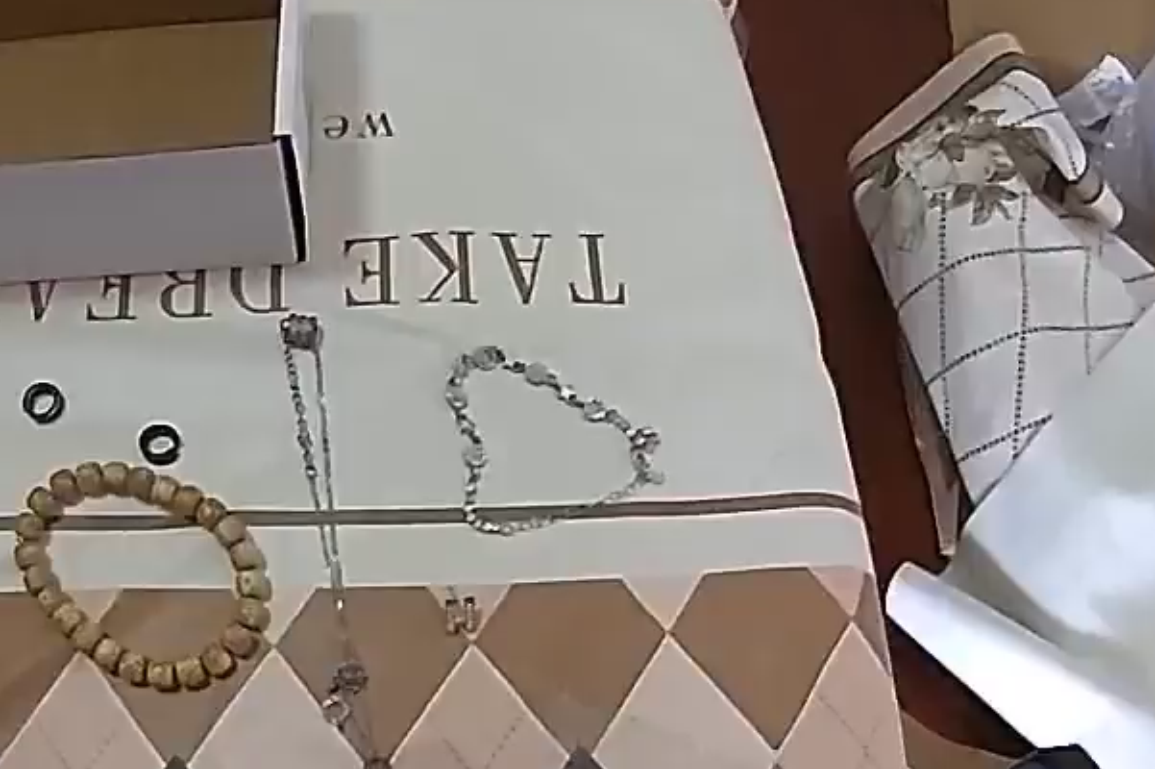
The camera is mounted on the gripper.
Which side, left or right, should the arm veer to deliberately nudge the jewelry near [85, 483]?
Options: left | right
left
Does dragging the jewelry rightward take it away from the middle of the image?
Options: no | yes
no
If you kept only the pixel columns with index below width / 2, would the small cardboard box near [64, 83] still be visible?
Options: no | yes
yes
